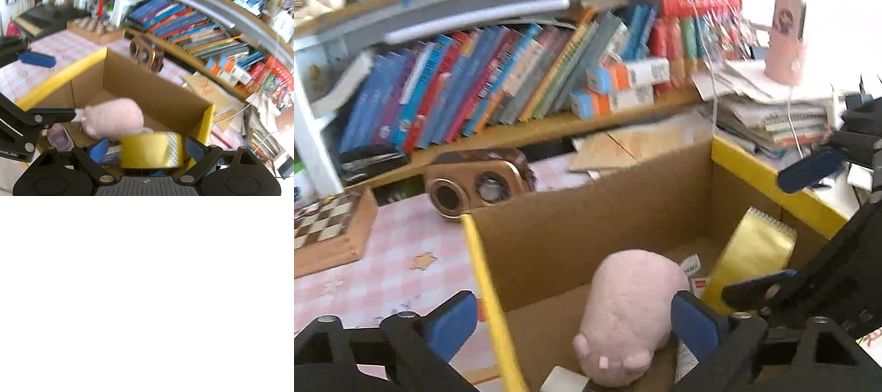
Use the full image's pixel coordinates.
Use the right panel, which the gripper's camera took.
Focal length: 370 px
the soft pink plush toy at 630,320 depth (from camera): 23.0 cm
the yellow-rimmed cardboard box at 684,177 camera distance: 32.4 cm
the soft pink plush toy at 630,320 width (real): 6.2 cm
